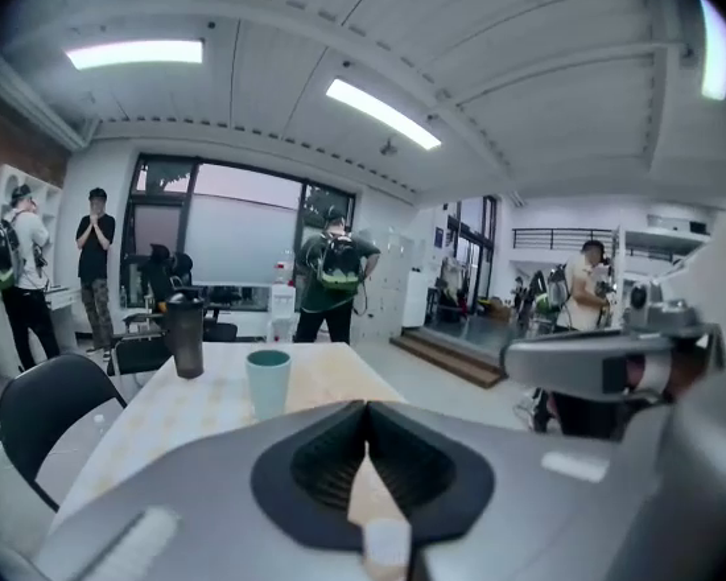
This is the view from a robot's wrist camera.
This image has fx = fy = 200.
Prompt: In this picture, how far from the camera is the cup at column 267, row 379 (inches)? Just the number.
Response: 11.4

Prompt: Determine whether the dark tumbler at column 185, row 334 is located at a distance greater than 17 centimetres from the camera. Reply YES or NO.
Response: YES.

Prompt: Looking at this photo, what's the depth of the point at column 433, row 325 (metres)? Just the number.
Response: 3.830

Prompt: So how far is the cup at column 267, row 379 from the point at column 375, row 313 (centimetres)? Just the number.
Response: 278.0

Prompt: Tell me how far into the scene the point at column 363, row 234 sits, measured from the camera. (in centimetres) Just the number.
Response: 305.7

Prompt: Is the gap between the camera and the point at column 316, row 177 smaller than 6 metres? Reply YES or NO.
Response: YES.

